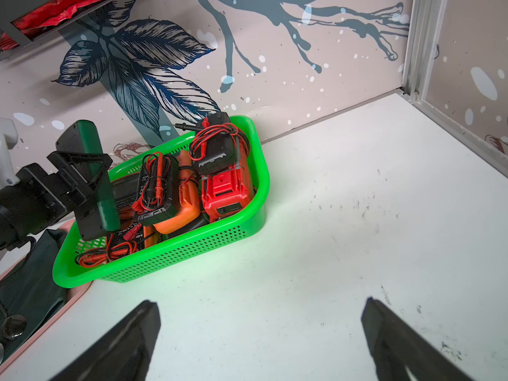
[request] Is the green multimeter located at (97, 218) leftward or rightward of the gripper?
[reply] left
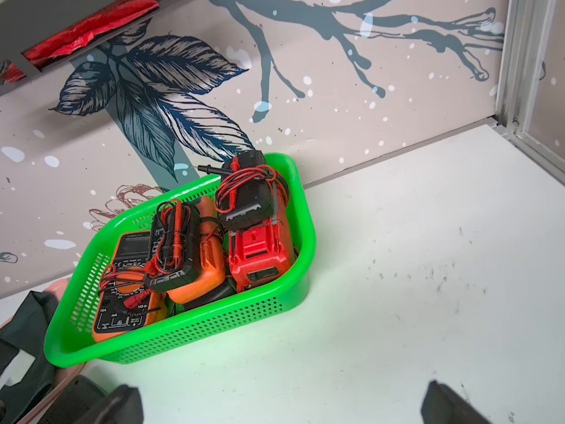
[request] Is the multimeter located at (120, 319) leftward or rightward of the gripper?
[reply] left
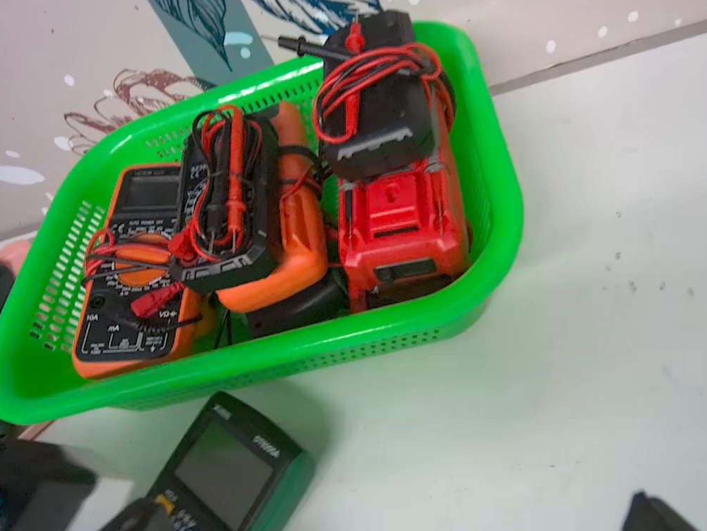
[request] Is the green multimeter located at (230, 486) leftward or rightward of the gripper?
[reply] left
